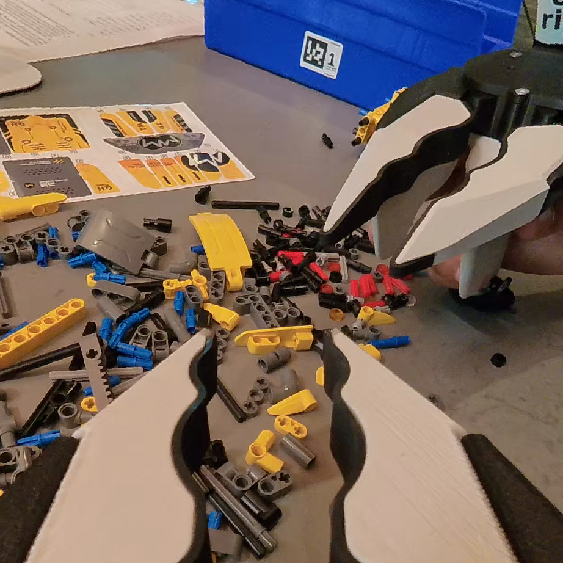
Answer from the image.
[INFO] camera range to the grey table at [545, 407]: 0.255 m
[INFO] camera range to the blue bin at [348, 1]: 0.496 m
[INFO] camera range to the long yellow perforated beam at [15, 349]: 0.211 m
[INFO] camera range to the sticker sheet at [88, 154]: 0.369 m
